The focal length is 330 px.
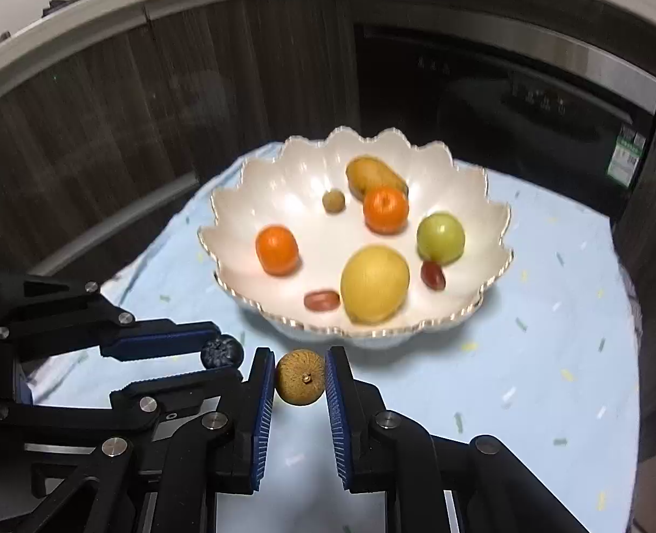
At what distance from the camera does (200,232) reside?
0.890ft

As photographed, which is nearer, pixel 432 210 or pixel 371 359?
pixel 371 359

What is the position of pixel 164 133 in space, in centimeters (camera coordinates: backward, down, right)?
(-50.1, -23.6, -28.2)

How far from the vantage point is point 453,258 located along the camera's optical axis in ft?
0.966

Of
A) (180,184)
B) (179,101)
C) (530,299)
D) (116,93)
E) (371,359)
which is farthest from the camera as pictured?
(180,184)

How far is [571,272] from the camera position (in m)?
0.292

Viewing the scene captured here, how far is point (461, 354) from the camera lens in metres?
0.252

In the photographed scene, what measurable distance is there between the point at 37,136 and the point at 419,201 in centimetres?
56.8

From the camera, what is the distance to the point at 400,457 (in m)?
0.066

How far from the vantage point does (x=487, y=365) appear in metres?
0.241

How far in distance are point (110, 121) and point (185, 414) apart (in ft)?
1.698

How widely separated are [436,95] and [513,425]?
0.547 m

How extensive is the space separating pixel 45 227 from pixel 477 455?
648mm

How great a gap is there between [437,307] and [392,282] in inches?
2.08

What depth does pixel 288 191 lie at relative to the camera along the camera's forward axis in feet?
1.227

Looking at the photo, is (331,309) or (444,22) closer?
(331,309)

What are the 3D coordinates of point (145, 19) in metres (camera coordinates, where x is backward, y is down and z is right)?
(-0.354, -0.393, -0.274)

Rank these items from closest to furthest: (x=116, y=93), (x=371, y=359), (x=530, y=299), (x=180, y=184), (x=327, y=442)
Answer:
(x=327, y=442), (x=371, y=359), (x=530, y=299), (x=116, y=93), (x=180, y=184)

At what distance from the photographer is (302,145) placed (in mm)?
377

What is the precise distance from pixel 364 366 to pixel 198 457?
203 millimetres

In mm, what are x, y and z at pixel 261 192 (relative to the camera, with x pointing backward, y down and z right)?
(-356, -82, -73)

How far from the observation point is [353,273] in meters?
0.254

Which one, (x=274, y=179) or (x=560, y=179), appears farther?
(x=560, y=179)
